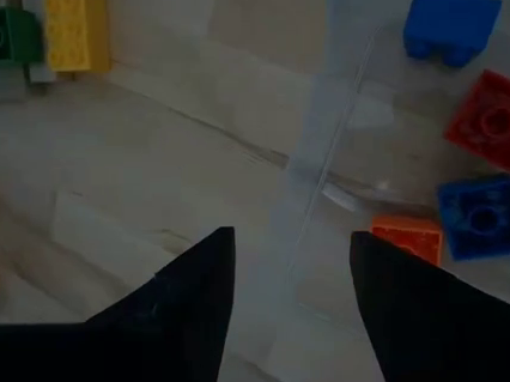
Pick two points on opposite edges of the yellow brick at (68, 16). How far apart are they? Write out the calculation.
Actual size ≈ 3.9 cm
Edge pixels: (46, 18), (107, 14)
Size in the image = sqrt((107 - 46)^2 + (18 - 14)^2) = 61 px
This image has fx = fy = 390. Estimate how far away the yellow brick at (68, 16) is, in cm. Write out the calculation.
Distance = focal length * actual size / size in the image = 390 * 3.9 / 61 = 24.9 cm
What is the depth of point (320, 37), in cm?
20.4
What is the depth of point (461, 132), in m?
0.169
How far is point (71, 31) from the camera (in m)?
0.236
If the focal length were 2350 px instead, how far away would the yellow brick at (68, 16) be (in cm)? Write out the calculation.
Distance = focal length * actual size / size in the image = 2350 * 3.9 / 61 = 150.2 cm
